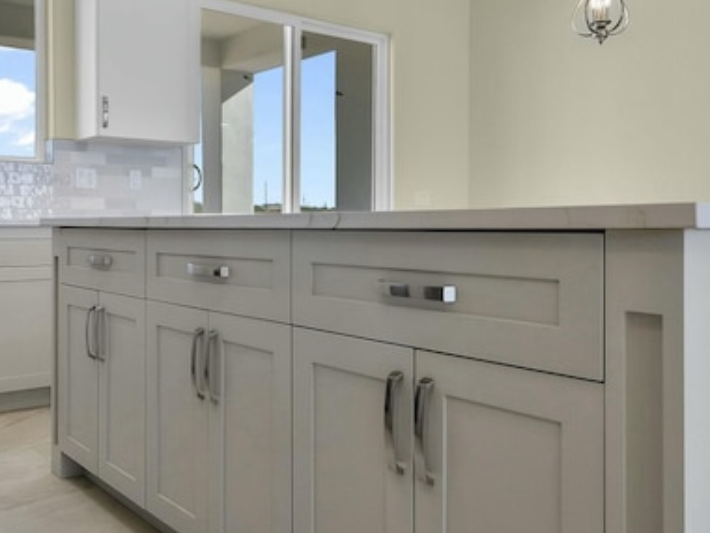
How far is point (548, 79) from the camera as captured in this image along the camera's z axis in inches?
215

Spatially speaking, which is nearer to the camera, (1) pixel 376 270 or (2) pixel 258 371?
(1) pixel 376 270

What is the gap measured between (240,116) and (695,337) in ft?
14.0

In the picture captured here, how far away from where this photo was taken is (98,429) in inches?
87.0

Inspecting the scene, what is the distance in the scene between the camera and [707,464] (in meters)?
0.93

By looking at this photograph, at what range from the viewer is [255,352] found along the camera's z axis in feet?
5.14

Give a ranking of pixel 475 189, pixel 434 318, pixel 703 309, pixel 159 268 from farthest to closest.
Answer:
1. pixel 475 189
2. pixel 159 268
3. pixel 434 318
4. pixel 703 309

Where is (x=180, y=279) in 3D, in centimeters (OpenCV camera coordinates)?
(-43, 3, 182)

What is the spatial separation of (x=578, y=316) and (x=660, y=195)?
4.29 meters

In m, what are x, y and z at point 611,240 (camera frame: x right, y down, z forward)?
(0.32, -0.03, 0.94)

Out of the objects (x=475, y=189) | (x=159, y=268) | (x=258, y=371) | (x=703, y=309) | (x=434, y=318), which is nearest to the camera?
(x=703, y=309)

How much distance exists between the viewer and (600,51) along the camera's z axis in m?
5.17

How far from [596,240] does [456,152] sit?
16.8 feet

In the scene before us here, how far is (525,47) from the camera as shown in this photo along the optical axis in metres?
5.60

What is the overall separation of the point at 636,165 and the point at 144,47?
325 cm

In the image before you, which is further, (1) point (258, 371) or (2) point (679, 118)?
(2) point (679, 118)

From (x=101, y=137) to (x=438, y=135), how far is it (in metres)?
2.85

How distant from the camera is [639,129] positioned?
499 centimetres

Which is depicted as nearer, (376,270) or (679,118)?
(376,270)

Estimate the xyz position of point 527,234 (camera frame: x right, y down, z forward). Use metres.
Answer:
(0.24, -0.05, 1.04)

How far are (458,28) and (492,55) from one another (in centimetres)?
36

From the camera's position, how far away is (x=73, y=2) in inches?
153

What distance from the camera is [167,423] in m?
1.85
